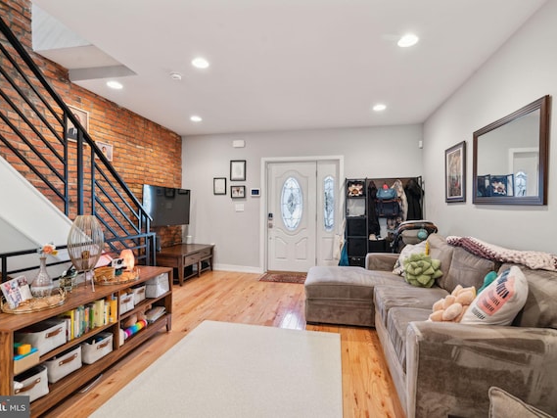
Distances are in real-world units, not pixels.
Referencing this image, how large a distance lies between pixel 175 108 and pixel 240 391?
135 inches

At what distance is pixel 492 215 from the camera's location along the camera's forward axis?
240 cm

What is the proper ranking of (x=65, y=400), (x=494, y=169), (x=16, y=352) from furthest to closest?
(x=494, y=169) → (x=65, y=400) → (x=16, y=352)

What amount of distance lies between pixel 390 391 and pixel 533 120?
209 cm

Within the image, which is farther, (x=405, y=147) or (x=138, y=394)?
(x=405, y=147)

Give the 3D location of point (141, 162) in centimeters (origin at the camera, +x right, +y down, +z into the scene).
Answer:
(-209, -71, 412)

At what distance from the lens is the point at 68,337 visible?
1686mm

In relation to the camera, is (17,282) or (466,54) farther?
(466,54)

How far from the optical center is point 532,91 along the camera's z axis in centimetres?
194

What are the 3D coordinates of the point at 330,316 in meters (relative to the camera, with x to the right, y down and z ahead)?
(0.52, 1.09, 2.78)

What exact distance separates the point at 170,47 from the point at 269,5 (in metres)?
0.98

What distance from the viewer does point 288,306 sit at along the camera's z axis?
329 centimetres

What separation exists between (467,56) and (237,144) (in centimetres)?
350

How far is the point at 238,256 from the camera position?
503cm

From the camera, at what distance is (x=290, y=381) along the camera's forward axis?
6.20 feet

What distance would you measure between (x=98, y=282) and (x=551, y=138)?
3.30m

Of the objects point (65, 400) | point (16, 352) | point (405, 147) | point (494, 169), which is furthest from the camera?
point (405, 147)

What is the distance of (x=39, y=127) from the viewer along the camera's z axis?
269 centimetres

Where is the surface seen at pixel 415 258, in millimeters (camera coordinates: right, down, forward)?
(1355, 494, 2720)

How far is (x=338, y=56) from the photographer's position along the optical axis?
7.94ft

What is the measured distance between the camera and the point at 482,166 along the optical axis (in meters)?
2.56

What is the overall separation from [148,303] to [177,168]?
3233 mm

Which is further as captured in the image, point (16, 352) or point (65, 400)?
point (65, 400)
